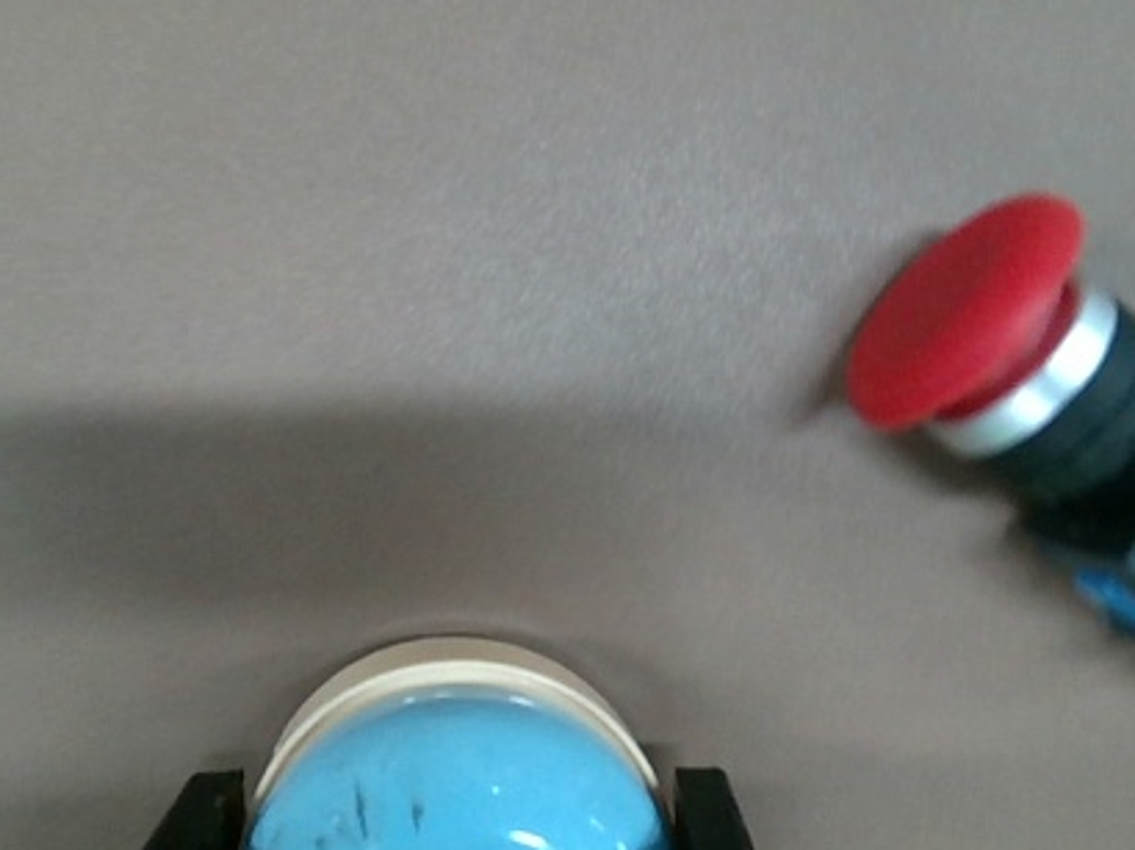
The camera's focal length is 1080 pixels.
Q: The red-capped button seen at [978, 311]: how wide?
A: approximately 3.6 centimeters
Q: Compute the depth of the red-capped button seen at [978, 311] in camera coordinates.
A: approximately 13.5 centimeters
